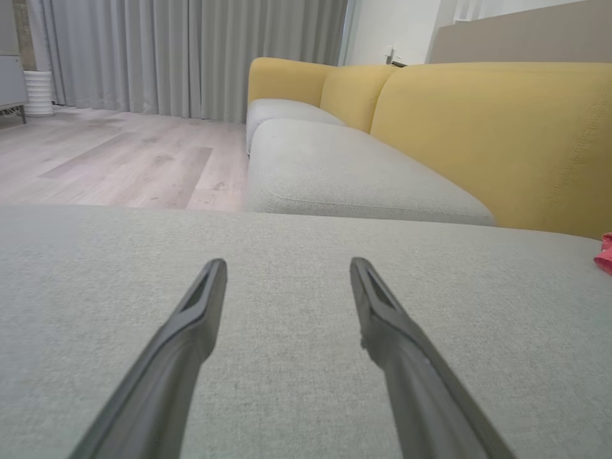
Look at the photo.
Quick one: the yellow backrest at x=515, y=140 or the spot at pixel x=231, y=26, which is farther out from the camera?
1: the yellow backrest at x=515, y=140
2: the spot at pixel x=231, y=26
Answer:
2
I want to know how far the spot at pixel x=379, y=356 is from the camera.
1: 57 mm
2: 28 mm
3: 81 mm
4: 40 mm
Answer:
3
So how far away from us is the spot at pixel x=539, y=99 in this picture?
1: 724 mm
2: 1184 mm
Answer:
1
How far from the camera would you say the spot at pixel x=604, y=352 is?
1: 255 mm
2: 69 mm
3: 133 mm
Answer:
1
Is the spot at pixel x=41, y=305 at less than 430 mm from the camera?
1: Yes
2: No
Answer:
1
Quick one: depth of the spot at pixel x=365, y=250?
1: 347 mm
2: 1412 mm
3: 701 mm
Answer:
1
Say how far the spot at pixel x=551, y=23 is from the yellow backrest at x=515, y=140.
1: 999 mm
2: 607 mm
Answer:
2
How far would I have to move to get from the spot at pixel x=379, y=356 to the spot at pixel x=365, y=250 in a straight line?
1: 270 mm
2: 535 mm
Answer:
1
